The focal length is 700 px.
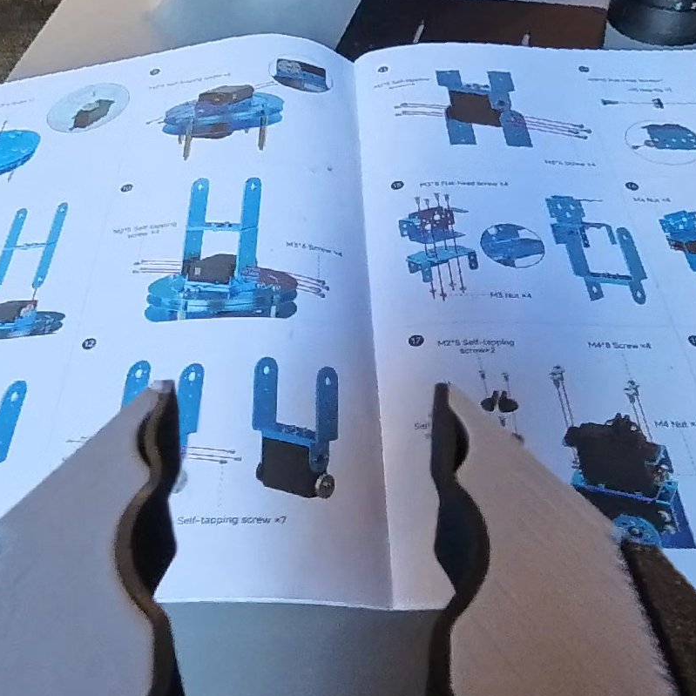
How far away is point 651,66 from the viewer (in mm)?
370

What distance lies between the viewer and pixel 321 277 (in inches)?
10.25

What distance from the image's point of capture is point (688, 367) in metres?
0.240

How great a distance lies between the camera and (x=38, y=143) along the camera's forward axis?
0.329m

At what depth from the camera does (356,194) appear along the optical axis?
29.7 centimetres

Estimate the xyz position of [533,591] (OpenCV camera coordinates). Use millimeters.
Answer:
(22, 30, 82)

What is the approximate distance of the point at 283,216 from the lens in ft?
0.914

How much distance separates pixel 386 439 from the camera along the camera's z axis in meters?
0.218

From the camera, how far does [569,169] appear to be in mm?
313

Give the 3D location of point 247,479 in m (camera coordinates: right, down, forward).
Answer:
(-0.030, 0.040, 0.200)

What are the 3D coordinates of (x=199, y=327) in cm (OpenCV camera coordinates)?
(-5.2, -0.4, 24.0)

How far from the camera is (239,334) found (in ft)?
0.778
